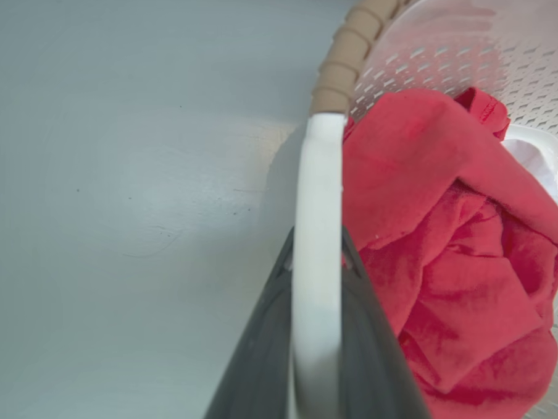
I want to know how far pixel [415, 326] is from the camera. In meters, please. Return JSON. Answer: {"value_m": 0.109}
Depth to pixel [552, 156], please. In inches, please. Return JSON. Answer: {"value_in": 8.7}
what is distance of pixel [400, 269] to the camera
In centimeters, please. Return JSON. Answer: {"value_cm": 10.9}
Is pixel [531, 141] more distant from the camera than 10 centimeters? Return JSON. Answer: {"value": true}
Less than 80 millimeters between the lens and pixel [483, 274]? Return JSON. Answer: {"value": false}
